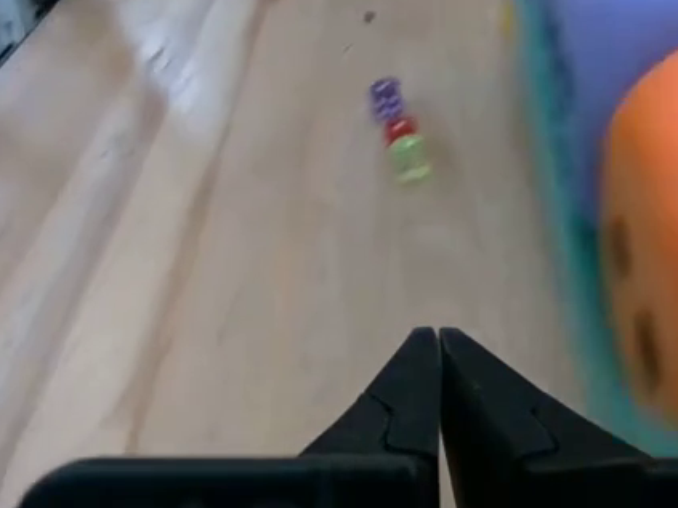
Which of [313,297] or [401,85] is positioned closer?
[313,297]

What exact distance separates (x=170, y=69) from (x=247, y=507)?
361mm

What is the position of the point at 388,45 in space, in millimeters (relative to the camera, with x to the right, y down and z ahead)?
(29, -118, 296)

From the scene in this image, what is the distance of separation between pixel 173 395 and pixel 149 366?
0.018 metres

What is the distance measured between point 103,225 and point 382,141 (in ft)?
0.455

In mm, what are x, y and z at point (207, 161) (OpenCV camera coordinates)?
(-65, -47, 270)

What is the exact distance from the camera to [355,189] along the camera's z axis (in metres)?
0.224

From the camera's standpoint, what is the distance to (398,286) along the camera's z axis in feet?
0.606

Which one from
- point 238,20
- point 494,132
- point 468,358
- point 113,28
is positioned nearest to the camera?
point 468,358

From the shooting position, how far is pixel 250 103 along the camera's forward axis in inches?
11.64

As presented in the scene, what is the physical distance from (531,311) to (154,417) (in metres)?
0.129

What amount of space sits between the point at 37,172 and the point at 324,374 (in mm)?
232

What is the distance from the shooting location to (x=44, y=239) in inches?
10.43

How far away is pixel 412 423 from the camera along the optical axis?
0.214 feet

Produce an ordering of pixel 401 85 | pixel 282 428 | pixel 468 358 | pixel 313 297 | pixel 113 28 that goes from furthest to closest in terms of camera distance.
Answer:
pixel 113 28
pixel 401 85
pixel 313 297
pixel 282 428
pixel 468 358

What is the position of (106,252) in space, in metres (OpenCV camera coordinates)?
(-0.104, -0.001, 0.244)

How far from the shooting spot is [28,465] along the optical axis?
181 millimetres

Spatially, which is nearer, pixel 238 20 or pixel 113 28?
pixel 238 20

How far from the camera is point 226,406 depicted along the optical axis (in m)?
0.174

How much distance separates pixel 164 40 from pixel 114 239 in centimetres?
20.4

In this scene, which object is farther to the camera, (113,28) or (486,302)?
(113,28)

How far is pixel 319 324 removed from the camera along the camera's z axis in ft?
0.603

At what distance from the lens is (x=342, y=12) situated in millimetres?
341
